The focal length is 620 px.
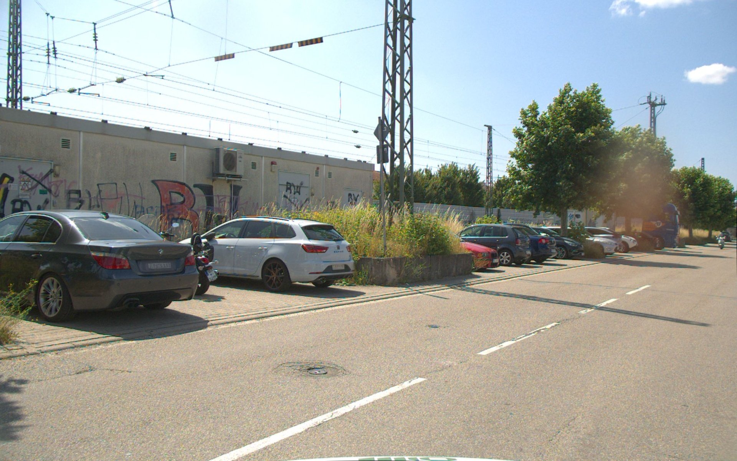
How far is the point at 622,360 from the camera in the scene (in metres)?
7.48

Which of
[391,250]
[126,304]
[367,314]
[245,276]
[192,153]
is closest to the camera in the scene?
[126,304]

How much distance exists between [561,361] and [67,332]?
19.6 feet

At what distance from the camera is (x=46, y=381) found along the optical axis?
5711 mm

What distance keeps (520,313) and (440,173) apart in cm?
6549

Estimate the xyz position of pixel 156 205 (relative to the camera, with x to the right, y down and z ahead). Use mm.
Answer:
(-5914, -542, 16771)

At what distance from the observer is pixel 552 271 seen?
21.5m

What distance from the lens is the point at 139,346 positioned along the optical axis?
725 cm

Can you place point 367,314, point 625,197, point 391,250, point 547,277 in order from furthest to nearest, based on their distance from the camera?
point 625,197, point 547,277, point 391,250, point 367,314

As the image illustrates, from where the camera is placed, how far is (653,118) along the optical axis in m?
62.6

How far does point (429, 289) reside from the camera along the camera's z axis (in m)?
14.3

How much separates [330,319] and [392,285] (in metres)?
4.69

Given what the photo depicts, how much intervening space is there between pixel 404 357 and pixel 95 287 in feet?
13.1

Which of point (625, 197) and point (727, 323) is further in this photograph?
point (625, 197)

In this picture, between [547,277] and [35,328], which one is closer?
[35,328]

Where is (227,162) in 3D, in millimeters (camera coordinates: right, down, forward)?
(-4277, -1775, 18047)

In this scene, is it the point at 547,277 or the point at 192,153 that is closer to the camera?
the point at 192,153

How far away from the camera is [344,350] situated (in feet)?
24.4

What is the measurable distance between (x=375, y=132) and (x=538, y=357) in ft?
28.1

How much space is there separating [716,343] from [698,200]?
72968mm

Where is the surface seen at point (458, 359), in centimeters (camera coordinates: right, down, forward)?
(98, 147, 724)

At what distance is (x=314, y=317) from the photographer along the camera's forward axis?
989 cm

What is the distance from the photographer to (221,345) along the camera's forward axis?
293 inches
